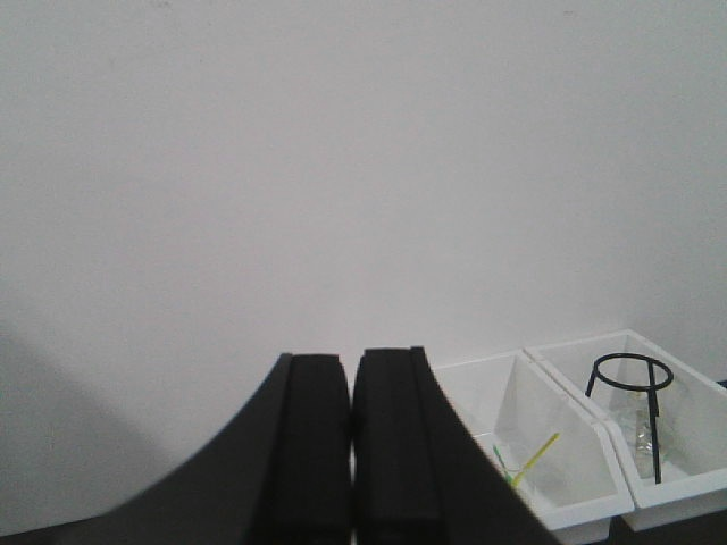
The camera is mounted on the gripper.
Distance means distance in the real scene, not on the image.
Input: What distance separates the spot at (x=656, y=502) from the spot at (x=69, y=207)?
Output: approx. 66.6 centimetres
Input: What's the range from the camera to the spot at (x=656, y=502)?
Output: approx. 53.8 centimetres
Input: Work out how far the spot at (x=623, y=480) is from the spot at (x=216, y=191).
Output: approx. 51.4 centimetres
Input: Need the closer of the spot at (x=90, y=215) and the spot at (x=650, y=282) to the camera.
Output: the spot at (x=90, y=215)
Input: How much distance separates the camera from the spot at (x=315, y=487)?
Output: approx. 7.7 centimetres
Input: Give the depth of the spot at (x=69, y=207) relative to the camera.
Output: approx. 60.6 centimetres
